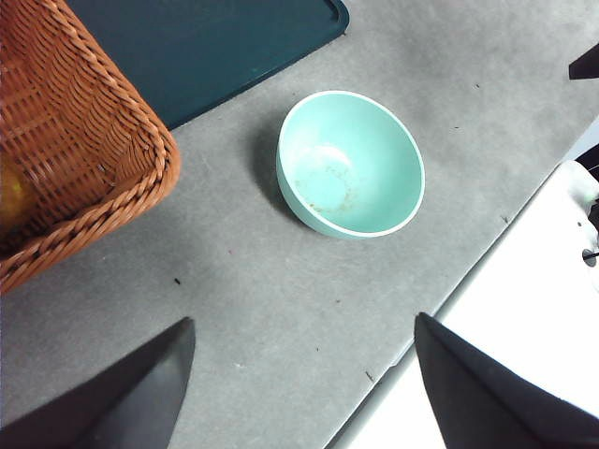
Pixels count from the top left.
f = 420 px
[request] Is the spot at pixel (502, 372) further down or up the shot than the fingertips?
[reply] Down
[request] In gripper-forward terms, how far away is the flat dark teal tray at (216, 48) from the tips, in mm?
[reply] 291 mm
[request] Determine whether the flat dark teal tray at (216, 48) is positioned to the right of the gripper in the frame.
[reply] Nope
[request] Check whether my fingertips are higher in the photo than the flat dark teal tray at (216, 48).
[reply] Nope
